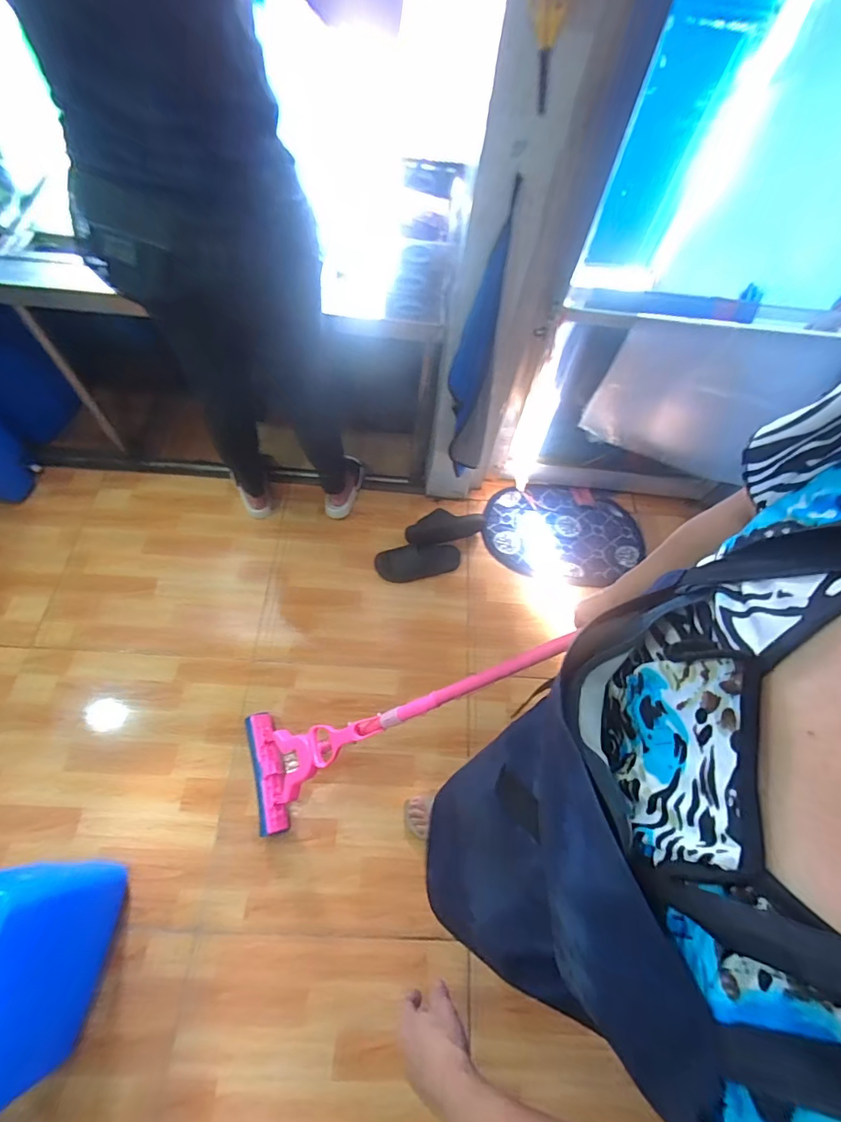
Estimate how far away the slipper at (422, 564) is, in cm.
144.9
